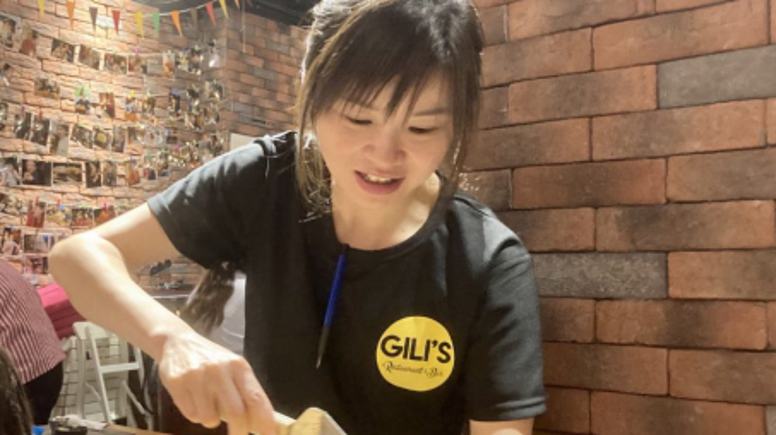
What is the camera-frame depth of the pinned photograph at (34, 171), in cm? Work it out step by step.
Edge pixels: (20, 172), (52, 172)
True size across the view ~ 19.3 cm
Size in pixels = 52 - 20 = 32 px
Focal length ~ 850 px
Depth = focal length * true size / size in pixels = 850 * 19.3 / 32 = 512.7 cm
